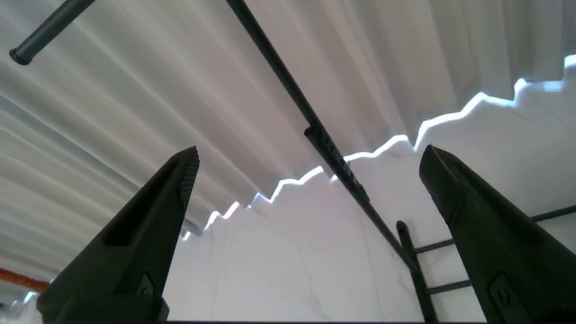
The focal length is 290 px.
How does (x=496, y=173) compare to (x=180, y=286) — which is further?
(x=180, y=286)

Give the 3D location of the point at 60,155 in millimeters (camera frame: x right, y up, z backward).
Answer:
(-1067, 39, -1373)

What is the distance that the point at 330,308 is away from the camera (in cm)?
109.0

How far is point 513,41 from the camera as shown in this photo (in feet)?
3.429

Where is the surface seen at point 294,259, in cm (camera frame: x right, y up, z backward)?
(4.1, -43.2, -130.9)

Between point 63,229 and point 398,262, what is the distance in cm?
190.4

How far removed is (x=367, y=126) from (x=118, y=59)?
107.5cm

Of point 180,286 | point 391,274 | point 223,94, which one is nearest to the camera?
point 391,274

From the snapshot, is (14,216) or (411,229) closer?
(411,229)

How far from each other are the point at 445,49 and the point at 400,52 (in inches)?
6.27

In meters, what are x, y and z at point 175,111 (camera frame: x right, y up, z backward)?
(-0.481, 0.227, -1.269)

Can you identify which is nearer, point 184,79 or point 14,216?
point 184,79

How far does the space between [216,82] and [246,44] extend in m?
0.206

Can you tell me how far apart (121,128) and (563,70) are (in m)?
1.803

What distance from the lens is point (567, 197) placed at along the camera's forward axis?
90.4 centimetres

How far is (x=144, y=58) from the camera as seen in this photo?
1119mm

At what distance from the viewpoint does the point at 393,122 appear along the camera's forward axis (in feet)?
4.356

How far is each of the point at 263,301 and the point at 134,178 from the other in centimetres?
88.8

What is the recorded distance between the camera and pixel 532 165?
3.325 ft

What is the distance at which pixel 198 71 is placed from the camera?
1.165 meters

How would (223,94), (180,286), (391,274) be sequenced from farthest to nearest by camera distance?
(180,286)
(223,94)
(391,274)

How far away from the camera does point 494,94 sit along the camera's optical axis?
120.1cm

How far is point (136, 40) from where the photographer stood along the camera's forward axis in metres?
1.073
